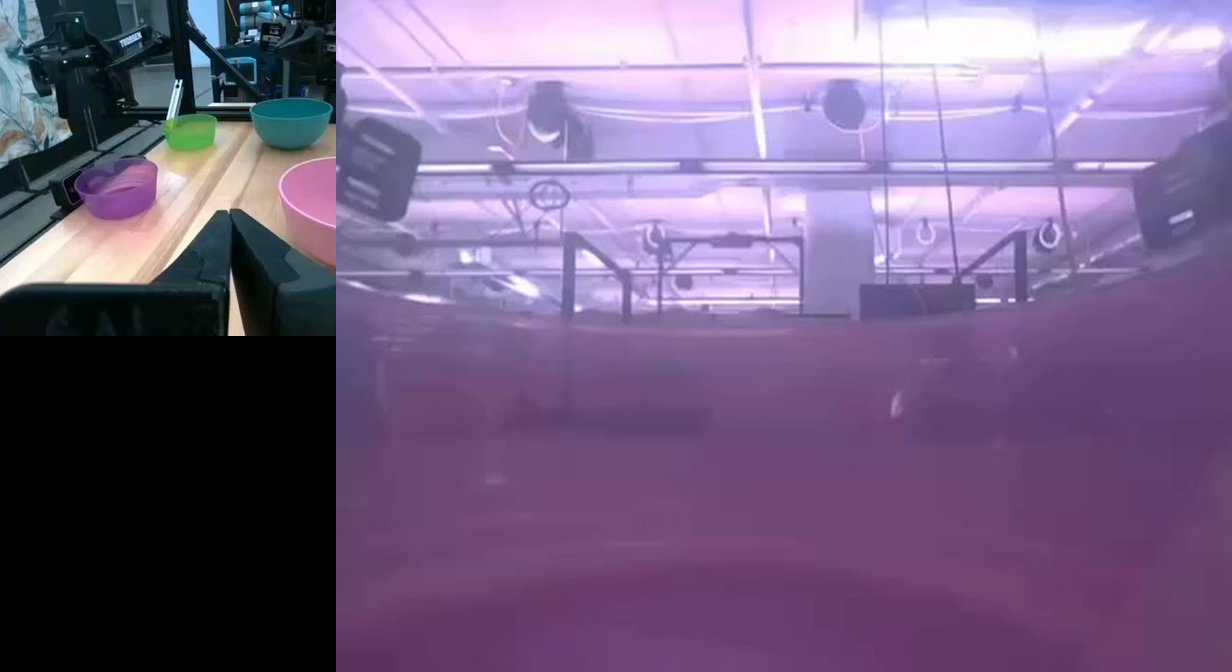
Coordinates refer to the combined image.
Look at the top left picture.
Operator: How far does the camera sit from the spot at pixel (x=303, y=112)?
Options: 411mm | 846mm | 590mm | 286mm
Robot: 590mm
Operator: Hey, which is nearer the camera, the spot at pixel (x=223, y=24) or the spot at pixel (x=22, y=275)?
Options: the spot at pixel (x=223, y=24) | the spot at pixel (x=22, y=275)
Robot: the spot at pixel (x=22, y=275)
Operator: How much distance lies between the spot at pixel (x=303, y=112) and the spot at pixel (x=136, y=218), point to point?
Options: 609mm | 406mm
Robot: 406mm
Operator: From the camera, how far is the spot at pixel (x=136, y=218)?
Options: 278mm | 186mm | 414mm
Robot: 414mm
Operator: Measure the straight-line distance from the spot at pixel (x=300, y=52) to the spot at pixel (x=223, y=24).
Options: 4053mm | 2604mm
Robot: 4053mm
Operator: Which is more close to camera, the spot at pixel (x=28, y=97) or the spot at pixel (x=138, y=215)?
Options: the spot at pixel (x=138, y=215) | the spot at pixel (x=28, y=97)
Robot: the spot at pixel (x=138, y=215)
